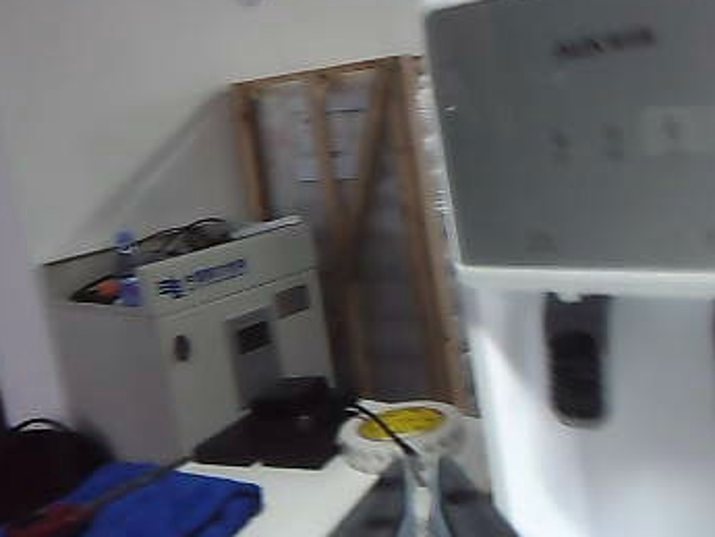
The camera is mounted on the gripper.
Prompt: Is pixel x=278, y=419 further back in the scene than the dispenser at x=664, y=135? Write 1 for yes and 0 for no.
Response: 1

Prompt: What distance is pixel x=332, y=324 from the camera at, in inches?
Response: 98.9 inches

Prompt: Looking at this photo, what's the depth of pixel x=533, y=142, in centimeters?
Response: 51.9 centimeters

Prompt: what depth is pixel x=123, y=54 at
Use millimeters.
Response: 2599 millimeters

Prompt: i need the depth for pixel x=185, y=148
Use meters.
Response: 2.710 meters

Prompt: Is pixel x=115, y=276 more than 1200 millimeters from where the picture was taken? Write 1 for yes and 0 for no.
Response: 1

